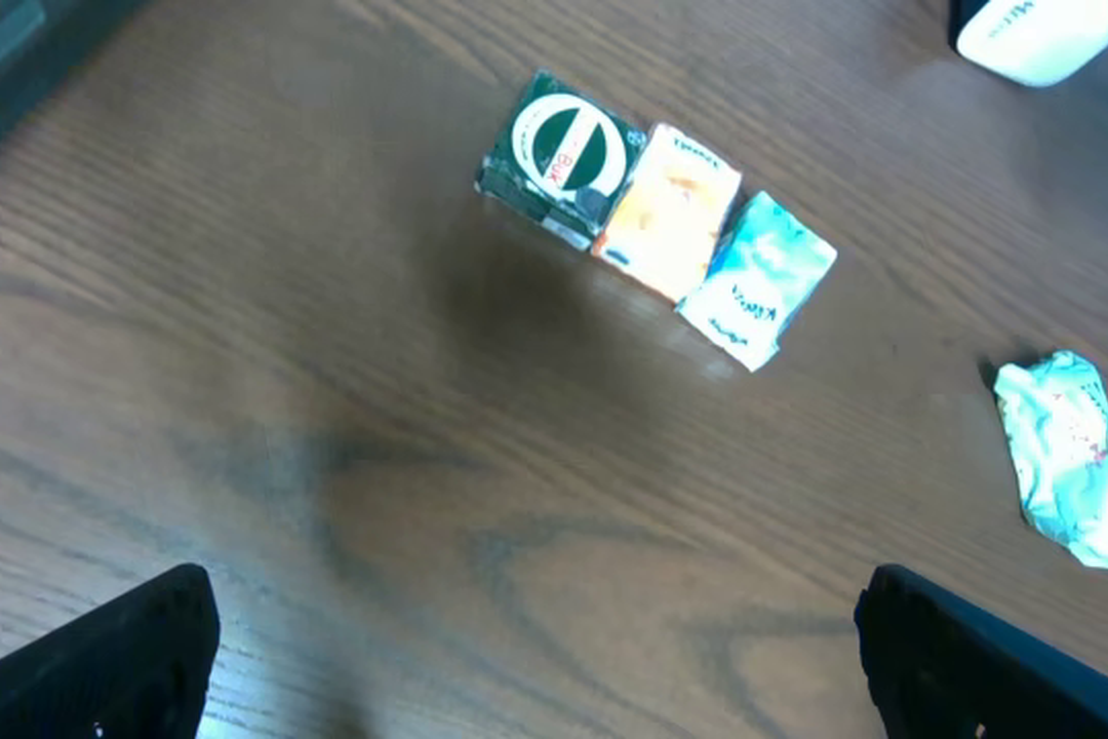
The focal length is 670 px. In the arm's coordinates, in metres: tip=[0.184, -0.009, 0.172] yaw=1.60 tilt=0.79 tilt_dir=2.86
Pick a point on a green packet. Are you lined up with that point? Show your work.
Green packet: pixel (557, 165)
Spot straight below the gripper: (391, 579)
Gap right in the image ≈ 0.058 m
Gap up in the image ≈ 0.181 m
Image right, in the arm's axes = (cos(yaw), sin(yaw)) = (cos(1.60), sin(1.60)) = (-0.029, 1.000)
Image up, in the arm's axes = (-sin(yaw), cos(yaw)) = (-1.000, -0.029)
Move = gap right · image right + gap up · image up = 0.058 · (-0.029, 1.000) + 0.181 · (-1.000, -0.029) = (-0.183, 0.053) m
Target = tip + move = (0.184, -0.009) + (-0.183, 0.053) = (0.001, 0.044) m
Distance to move = √((-0.183)² + 0.053²) = 0.191 m
Lined up (within 0.02 m)? 0.191 ≥ 0.02, so no
